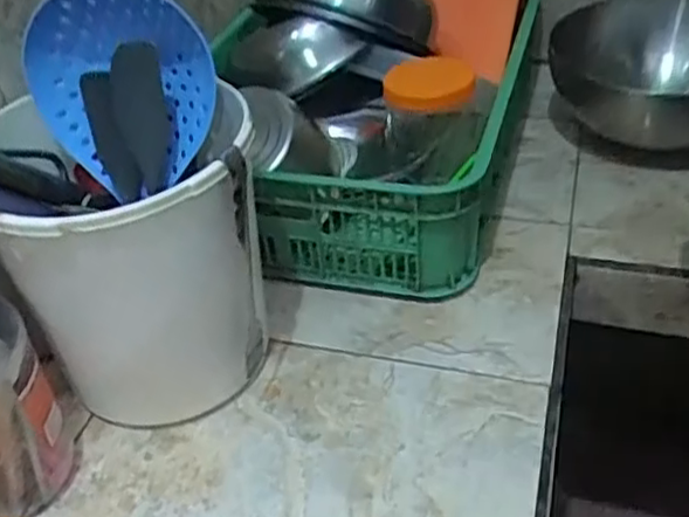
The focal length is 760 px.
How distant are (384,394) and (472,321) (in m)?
0.127

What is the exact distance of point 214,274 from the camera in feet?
1.918

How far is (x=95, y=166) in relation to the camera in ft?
2.122

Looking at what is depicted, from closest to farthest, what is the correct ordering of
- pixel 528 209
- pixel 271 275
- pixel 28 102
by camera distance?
1. pixel 28 102
2. pixel 271 275
3. pixel 528 209

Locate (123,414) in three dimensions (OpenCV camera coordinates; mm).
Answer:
(-198, 140, 675)

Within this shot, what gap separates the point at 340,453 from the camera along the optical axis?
0.647 m

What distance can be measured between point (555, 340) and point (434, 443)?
0.578ft

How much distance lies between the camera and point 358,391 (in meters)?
0.701

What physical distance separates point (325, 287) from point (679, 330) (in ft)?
1.279

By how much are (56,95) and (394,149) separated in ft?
1.308

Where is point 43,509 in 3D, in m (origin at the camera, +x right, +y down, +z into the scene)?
(-0.247, 0.206, 0.613)

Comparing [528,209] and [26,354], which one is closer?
[26,354]

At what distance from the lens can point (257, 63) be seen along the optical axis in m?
1.006

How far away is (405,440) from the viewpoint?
654mm

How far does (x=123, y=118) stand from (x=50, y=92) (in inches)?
3.03

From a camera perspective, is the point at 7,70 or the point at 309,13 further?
the point at 309,13

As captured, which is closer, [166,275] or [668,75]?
[166,275]

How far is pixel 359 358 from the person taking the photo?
732 millimetres

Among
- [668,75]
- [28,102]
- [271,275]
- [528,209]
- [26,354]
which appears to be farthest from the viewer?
[668,75]

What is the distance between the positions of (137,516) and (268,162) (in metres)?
0.396

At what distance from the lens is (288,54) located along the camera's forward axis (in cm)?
94.8

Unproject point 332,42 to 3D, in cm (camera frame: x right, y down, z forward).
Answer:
(-1.5, -26.7, 94.1)

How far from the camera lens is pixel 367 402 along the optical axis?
0.689 meters
